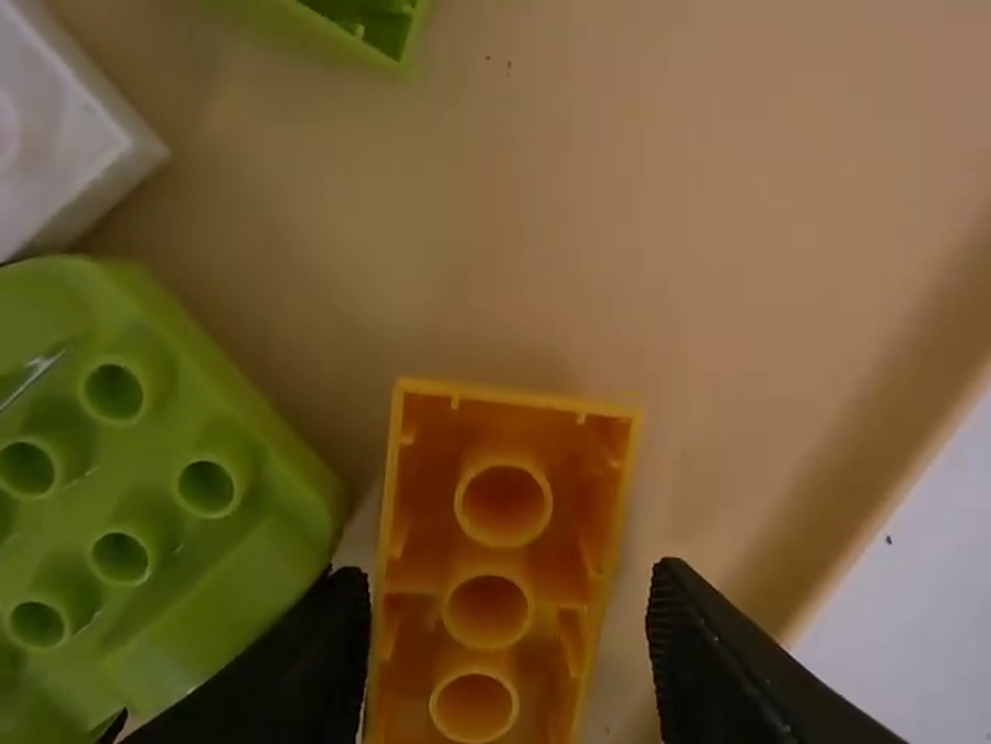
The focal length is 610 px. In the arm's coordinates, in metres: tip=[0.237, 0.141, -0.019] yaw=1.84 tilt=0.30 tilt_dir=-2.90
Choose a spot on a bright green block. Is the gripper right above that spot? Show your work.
Bright green block: pixel (157, 502)
Where the gripper would land: (511, 597)
Error right in the picture ≈ -0.044 m
Error up in the picture ≈ 0.022 m
Picture right, in the arm's axes = (cos(yaw), sin(yaw)) = (cos(1.84), sin(1.84)) = (-0.266, 0.964)
Picture up, in the arm's axes = (-sin(yaw), cos(yaw)) = (-0.964, -0.266)
Move = error right × picture right + error up × picture up = -0.044 × (-0.266, 0.964) + 0.022 × (-0.964, -0.266) = (-0.010, -0.048) m
New position = tip + move = (0.237, 0.141) + (-0.010, -0.048) = (0.227, 0.093) m
Length of the move = √((-0.010)² + (-0.048)²) = 0.049 m
Lined up (within 0.02 m)? 0.049 ≥ 0.02, so no
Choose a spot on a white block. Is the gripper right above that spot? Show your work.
White block: pixel (62, 130)
Where the gripper would land: (511, 597)
Error right in the picture ≈ -0.057 m
Error up in the picture ≈ 0.069 m
Picture right, in the arm's axes = (cos(yaw), sin(yaw)) = (cos(1.84), sin(1.84)) = (-0.266, 0.964)
Picture up, in the arm's axes = (-sin(yaw), cos(yaw)) = (-0.964, -0.266)
Move = error right × picture right + error up × picture up = -0.057 × (-0.266, 0.964) + 0.069 × (-0.964, -0.266) = (-0.051, -0.073) m
New position = tip + move = (0.237, 0.141) + (-0.051, -0.073) = (0.186, 0.068) m
Length of the move = √((-0.051)² + (-0.073)²) = 0.089 m
Lined up (within 0.02 m)? 0.089 ≥ 0.02, so no
